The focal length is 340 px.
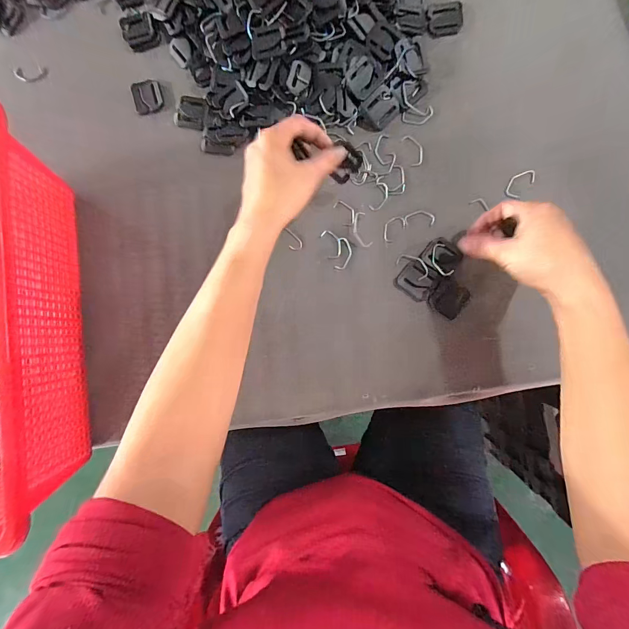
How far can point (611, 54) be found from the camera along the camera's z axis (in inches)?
14.56

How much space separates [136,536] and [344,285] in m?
0.276

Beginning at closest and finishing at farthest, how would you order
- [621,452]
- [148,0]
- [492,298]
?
[621,452], [492,298], [148,0]

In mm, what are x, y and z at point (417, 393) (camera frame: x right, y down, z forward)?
(112, 86, 372)

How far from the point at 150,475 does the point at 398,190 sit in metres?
0.353

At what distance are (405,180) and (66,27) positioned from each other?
1.504 feet

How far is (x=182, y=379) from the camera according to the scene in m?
0.248

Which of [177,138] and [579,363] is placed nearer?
[579,363]

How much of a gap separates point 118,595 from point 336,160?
0.339 meters

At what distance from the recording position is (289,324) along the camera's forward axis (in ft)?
1.234

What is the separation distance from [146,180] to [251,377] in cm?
25.9

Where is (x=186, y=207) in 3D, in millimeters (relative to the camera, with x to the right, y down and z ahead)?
(-149, -125, 398)

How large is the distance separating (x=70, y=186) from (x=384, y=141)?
0.361 meters

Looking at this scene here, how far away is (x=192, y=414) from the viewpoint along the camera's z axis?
254 millimetres

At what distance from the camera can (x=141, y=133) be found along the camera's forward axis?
0.403 meters

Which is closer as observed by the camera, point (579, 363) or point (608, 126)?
point (579, 363)

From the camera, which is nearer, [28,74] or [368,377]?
[368,377]

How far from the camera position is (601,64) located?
0.372 metres

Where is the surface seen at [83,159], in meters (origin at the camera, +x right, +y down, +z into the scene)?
(-0.268, -0.180, 0.397)

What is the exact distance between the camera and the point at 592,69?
375mm

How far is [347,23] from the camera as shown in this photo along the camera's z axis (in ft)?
1.240

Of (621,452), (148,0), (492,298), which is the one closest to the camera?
(621,452)

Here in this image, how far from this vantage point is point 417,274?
14.67 inches
